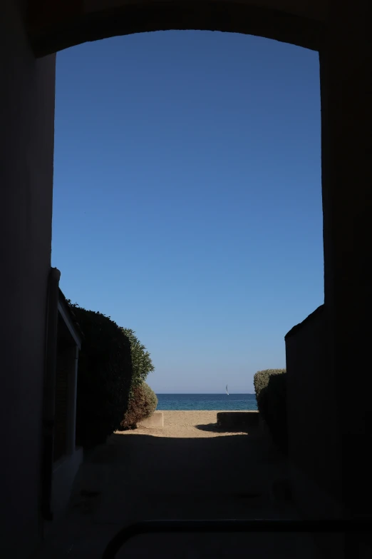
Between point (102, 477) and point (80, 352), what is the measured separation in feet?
7.58

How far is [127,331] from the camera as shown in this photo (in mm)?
16156

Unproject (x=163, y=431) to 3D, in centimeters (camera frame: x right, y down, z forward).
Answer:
(-64, 432, 1543)

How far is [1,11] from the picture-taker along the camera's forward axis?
4.10m

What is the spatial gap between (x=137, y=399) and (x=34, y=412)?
10391 mm

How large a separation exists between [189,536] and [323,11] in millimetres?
5837

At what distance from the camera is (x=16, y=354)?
4.56 m

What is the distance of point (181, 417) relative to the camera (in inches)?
860

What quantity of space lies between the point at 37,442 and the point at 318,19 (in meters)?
4.97

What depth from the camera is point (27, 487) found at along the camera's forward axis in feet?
16.4

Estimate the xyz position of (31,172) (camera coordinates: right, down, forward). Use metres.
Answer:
(-1.48, -1.02, 5.20)

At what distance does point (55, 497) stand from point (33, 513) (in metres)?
1.41

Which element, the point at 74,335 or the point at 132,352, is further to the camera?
the point at 132,352

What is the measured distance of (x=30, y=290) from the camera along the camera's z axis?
518 centimetres

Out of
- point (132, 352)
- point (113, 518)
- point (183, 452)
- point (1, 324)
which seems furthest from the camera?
point (132, 352)

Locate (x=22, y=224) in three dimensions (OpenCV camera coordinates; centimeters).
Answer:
(-145, -49, 480)

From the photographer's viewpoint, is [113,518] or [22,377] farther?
[113,518]

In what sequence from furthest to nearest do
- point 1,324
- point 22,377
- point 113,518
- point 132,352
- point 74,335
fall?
1. point 132,352
2. point 74,335
3. point 113,518
4. point 22,377
5. point 1,324

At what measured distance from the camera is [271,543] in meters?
6.00

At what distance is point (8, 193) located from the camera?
4.28m

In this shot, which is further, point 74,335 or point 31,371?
point 74,335

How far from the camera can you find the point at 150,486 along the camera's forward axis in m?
8.99

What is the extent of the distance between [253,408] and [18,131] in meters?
68.5
